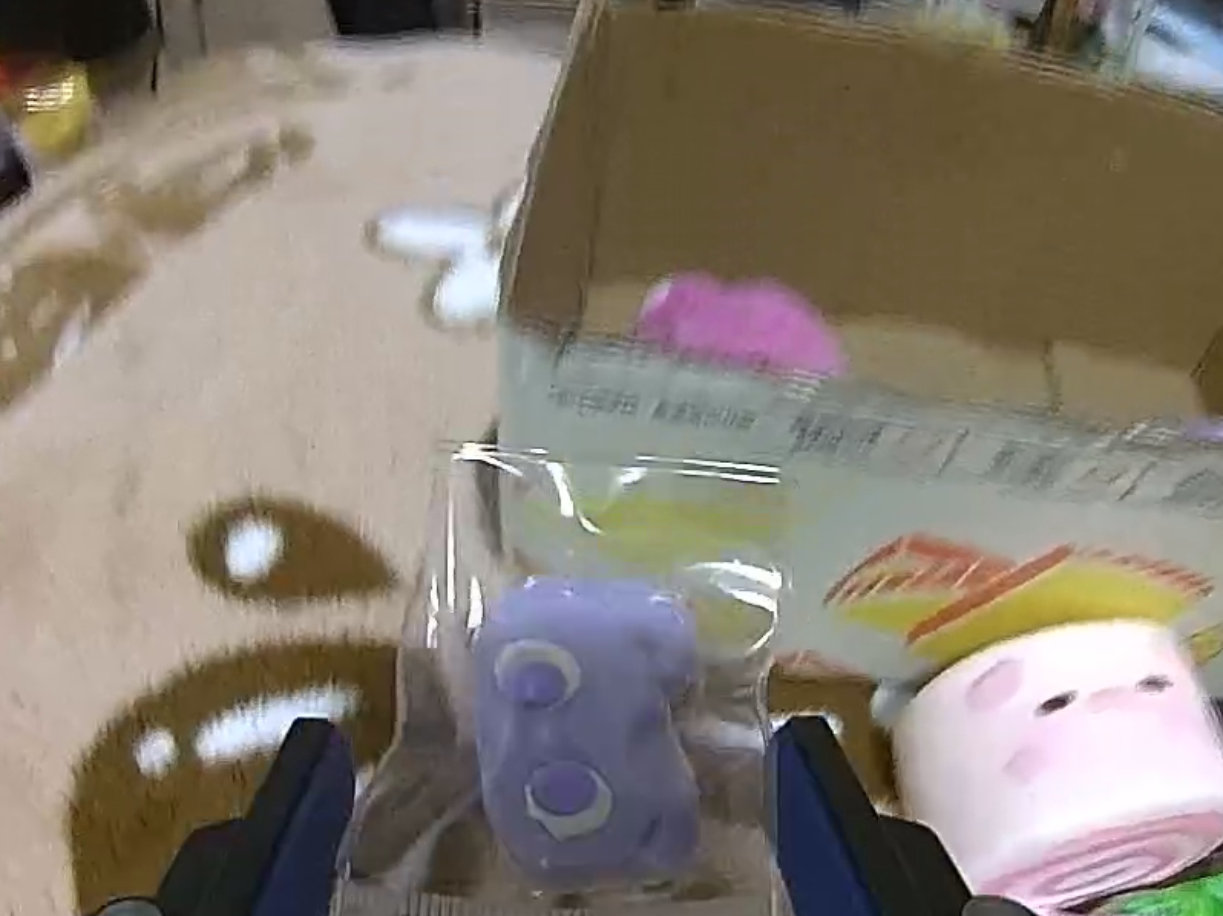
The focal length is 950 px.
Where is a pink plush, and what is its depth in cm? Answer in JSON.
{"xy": [696, 314], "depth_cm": 25.5}
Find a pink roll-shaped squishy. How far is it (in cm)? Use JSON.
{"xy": [1072, 771], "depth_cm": 16.6}
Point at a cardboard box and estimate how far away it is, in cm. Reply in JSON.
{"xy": [1053, 267], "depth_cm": 28.0}
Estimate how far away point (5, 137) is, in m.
1.023
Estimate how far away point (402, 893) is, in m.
0.113
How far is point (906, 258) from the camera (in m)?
0.290
